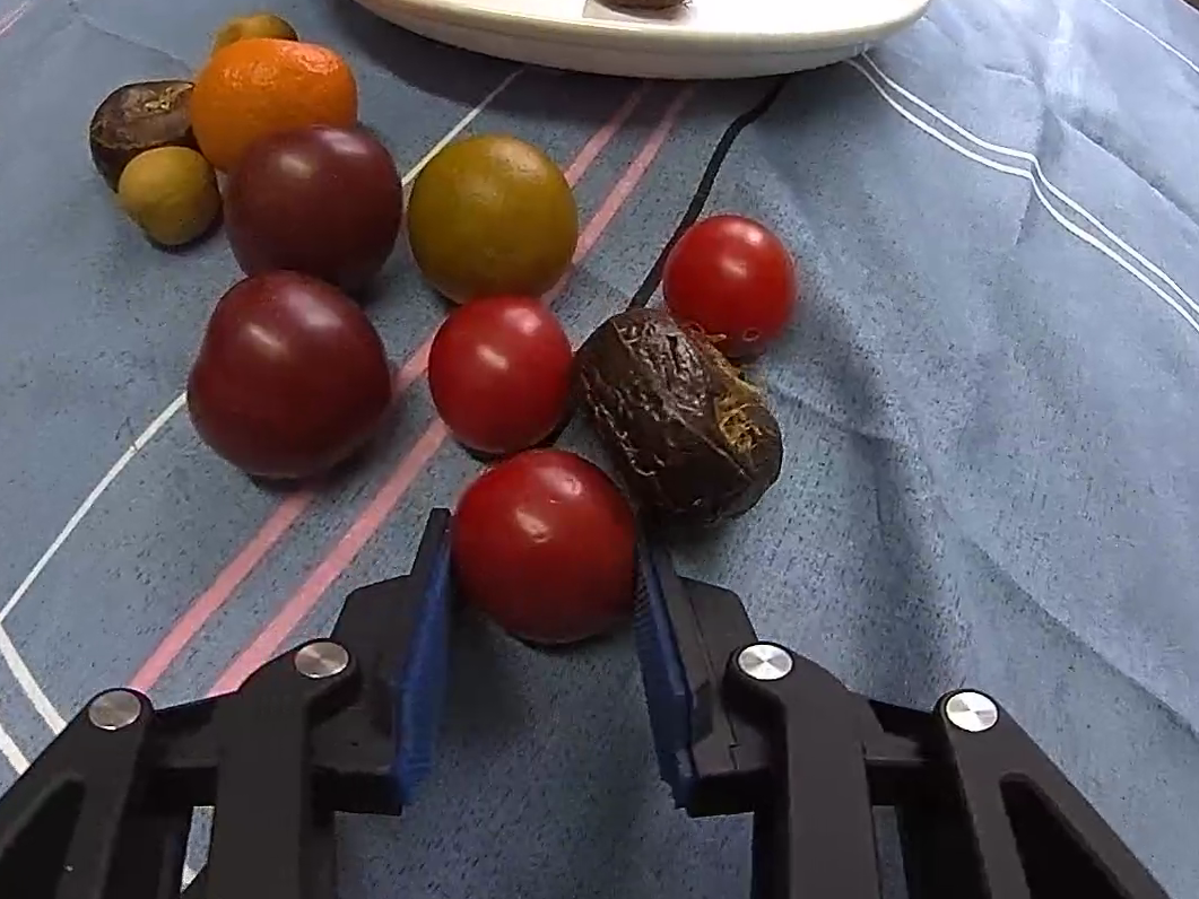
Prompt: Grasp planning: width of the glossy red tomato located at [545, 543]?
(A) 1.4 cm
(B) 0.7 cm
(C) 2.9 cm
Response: (C) 2.9 cm

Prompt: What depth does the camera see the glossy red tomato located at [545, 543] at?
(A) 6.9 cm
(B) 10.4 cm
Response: (B) 10.4 cm

